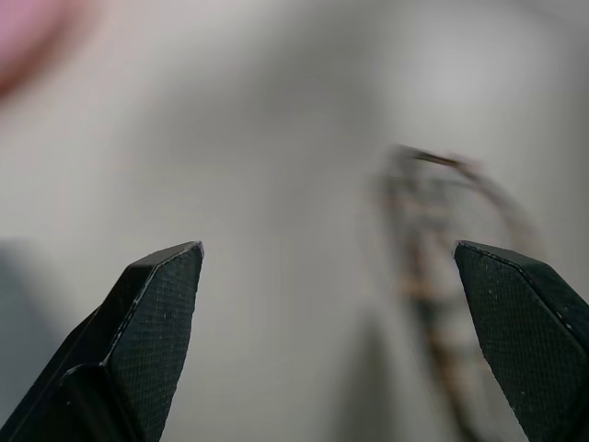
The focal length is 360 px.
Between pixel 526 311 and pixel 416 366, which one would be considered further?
pixel 416 366

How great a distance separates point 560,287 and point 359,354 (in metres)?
0.079

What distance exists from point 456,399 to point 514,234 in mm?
70

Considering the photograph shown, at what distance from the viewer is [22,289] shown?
0.159 m

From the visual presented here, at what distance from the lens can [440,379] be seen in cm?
12.6

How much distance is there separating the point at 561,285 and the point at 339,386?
0.084 metres

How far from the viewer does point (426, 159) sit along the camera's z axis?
16.6cm

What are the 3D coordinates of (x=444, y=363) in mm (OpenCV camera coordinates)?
(53, 50, 128)

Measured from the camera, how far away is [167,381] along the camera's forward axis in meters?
0.075

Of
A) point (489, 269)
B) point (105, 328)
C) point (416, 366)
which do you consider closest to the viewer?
point (105, 328)

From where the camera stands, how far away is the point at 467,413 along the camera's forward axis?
0.120 meters

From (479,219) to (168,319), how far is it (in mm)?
131

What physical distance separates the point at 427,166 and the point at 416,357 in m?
0.084

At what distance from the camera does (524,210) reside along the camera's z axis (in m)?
0.151

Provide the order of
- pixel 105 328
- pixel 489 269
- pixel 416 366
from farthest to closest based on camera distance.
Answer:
1. pixel 416 366
2. pixel 489 269
3. pixel 105 328

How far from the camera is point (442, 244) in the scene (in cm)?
14.9

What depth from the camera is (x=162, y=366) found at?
7.2 centimetres

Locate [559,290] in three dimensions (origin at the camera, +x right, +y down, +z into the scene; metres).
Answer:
(0.049, 0.013, 0.067)

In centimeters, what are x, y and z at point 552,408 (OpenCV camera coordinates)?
(4.5, 3.3, 6.3)

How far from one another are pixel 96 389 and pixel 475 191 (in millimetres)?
155

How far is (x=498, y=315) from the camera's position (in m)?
0.081

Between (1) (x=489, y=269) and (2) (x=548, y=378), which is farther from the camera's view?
(1) (x=489, y=269)

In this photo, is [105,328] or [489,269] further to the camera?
[489,269]
